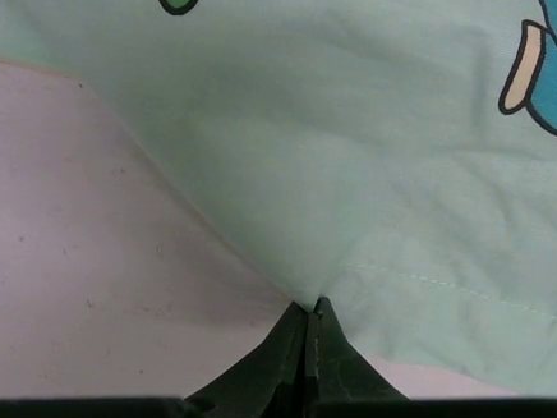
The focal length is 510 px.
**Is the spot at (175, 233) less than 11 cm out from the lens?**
Nope

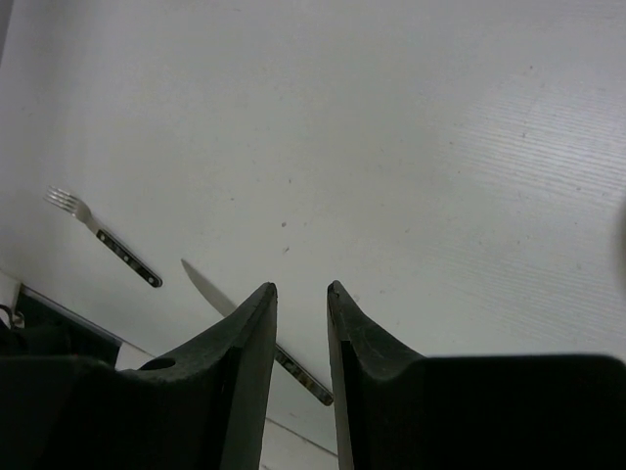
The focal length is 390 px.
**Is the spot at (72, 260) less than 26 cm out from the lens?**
Nope

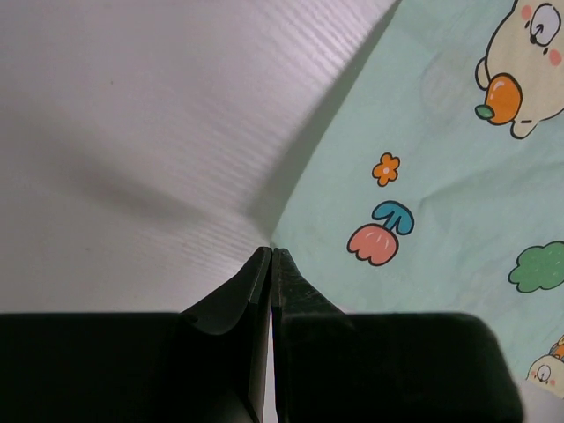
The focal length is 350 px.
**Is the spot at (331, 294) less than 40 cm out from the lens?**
Yep

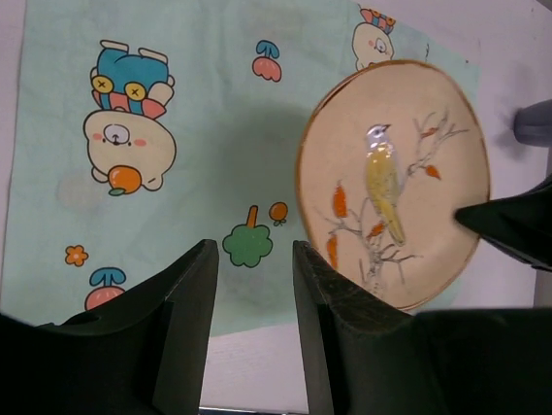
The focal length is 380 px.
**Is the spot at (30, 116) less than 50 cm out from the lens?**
Yep

